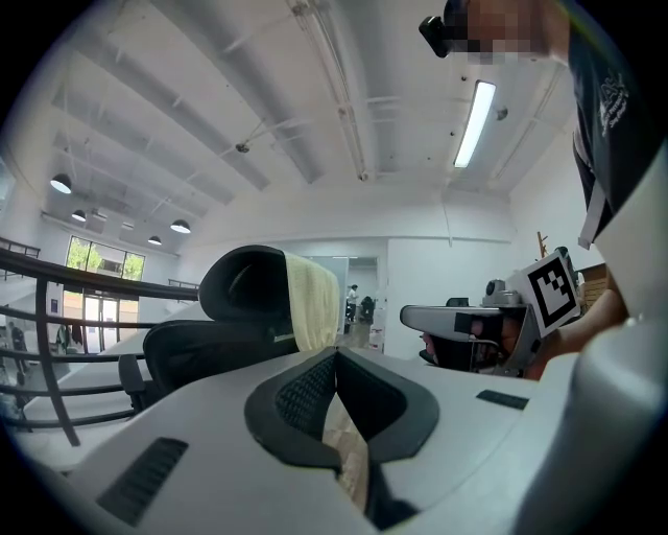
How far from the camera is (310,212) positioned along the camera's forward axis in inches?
126.44

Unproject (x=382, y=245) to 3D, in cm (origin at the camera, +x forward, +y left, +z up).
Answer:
(305.7, -95.6, 44.2)

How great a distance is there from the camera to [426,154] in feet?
7.064

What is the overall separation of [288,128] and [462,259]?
371.5cm

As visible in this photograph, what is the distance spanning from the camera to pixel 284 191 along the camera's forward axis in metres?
3.533

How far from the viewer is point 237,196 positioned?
4.043 m

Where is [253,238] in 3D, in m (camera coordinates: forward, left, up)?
(3.592, 2.002, 0.698)

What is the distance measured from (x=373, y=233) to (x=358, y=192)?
3.036 ft

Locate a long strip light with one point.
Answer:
(472, 124)

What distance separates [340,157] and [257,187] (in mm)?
2209

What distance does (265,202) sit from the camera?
365.7 cm

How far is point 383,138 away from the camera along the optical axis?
2022 mm

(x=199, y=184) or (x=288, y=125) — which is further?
(x=199, y=184)

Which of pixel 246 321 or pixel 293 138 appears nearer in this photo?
pixel 246 321

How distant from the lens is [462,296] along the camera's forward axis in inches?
86.57

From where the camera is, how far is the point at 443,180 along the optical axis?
8.112ft

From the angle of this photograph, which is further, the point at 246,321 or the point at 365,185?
the point at 365,185

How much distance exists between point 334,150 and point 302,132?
0.672 m
